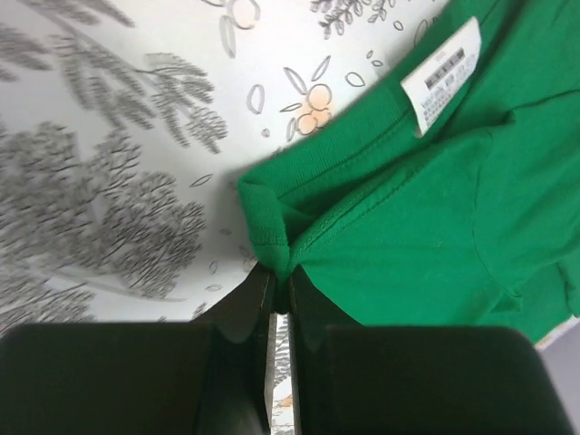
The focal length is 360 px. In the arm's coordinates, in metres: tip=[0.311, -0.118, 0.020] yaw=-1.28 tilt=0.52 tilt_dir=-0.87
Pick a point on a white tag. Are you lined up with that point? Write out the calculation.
White tag: pixel (436, 81)
Spot straight below the gripper: (274, 256)
Error right in the image ≈ 0.062 m
Error up in the image ≈ 0.067 m
Image right, in the arm's axes = (cos(yaw), sin(yaw)) = (cos(-1.28), sin(-1.28)) = (0.287, -0.958)
Image up, in the arm's axes = (-sin(yaw), cos(yaw)) = (0.958, 0.287)
Move = error right × image right + error up × image up = 0.062 × (0.287, -0.958) + 0.067 × (0.958, 0.287) = (0.082, -0.040) m
New position = tip + move = (0.311, -0.118) + (0.082, -0.040) = (0.393, -0.158) m
Length of the move = √(0.082² + (-0.040)²) = 0.091 m
Lined up (within 0.02 m)? 0.091 ≥ 0.02, so no
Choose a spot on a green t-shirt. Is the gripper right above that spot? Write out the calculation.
Green t-shirt: pixel (448, 227)
Spot straight below the gripper: (274, 256)
Error right in the image ≈ 0.099 m
Error up in the image ≈ -0.014 m (measured in the arm's xy plane; from this camera angle, the point appears above the landing spot)
Image right, in the arm's axes = (cos(yaw), sin(yaw)) = (cos(-1.28), sin(-1.28)) = (0.287, -0.958)
Image up, in the arm's axes = (-sin(yaw), cos(yaw)) = (0.958, 0.287)
Move = error right × image right + error up × image up = 0.099 × (0.287, -0.958) + (-0.014) × (0.958, 0.287) = (0.015, -0.099) m
New position = tip + move = (0.311, -0.118) + (0.015, -0.099) = (0.326, -0.217) m
Length of the move = √(0.015² + (-0.099)²) = 0.100 m
Lined up (within 0.02 m)? 0.100 ≥ 0.02, so no
